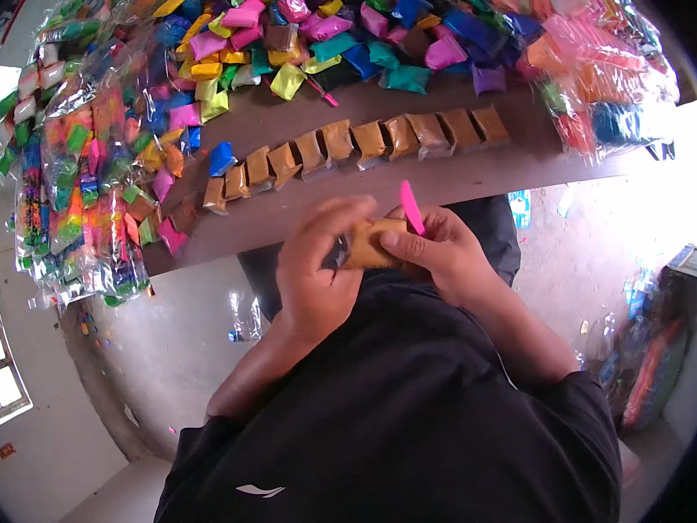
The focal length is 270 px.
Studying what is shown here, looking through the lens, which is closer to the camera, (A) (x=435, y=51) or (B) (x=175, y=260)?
(A) (x=435, y=51)

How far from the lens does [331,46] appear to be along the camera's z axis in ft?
0.972

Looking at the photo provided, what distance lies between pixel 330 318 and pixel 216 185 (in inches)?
12.02

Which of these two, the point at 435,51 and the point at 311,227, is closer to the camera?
the point at 311,227

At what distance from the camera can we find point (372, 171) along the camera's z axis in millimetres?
366

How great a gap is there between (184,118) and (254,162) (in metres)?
0.184

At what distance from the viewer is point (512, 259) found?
1.392 ft

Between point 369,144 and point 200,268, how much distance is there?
1132 mm

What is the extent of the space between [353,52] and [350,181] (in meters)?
0.206

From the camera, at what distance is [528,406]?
0.648ft

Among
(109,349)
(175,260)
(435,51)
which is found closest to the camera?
(435,51)

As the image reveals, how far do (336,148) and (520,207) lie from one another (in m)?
0.907

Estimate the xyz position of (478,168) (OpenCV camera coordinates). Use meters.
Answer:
(0.195, -0.135, 0.346)

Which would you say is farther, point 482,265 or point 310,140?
point 310,140

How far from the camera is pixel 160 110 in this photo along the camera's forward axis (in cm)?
34.8

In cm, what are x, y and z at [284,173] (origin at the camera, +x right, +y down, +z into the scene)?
(-9.0, -12.7, 36.1)

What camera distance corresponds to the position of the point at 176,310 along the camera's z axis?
4.106ft

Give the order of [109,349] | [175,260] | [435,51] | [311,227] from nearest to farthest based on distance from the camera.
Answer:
1. [311,227]
2. [435,51]
3. [175,260]
4. [109,349]

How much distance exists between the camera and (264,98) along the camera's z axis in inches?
14.49

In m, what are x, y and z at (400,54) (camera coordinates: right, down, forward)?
(0.083, -0.296, 0.296)

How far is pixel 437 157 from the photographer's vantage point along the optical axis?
346 millimetres

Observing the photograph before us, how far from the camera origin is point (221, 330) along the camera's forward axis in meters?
1.215

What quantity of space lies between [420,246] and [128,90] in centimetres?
63.4
